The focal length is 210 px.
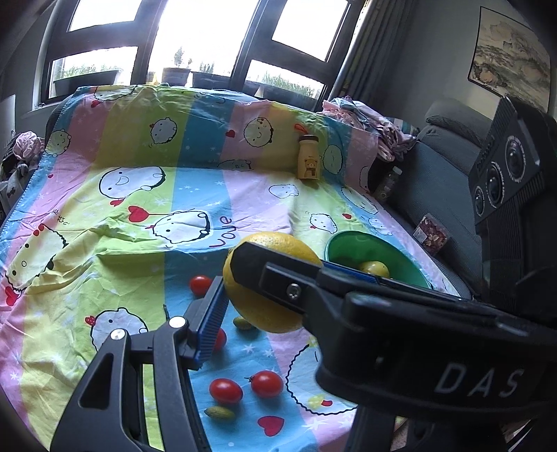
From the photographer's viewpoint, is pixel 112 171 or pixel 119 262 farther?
pixel 112 171

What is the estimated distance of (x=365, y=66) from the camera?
96.1 cm

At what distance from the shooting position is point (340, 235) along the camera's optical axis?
1.069 ft

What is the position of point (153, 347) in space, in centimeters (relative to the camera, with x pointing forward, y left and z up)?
(6.0, 4.7, -4.5)

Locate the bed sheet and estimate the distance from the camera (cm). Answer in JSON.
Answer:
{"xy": [104, 243], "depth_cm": 23.4}

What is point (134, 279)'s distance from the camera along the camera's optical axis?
22.4cm

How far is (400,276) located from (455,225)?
1.585 feet

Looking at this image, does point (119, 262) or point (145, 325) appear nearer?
point (145, 325)

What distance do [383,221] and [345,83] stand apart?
0.964 meters

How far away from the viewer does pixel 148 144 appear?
45.9cm

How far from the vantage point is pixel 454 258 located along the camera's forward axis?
56.4 centimetres

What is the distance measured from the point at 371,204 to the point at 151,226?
27.35 inches

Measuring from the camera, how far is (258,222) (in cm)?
39.9

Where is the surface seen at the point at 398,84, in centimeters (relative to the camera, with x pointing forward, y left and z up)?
(107.3, -83.8, 100.7)

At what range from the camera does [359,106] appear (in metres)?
0.839

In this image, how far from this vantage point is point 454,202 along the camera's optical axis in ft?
1.981

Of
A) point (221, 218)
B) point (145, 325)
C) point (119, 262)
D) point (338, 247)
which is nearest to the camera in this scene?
point (145, 325)

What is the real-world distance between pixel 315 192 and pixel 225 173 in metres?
0.248
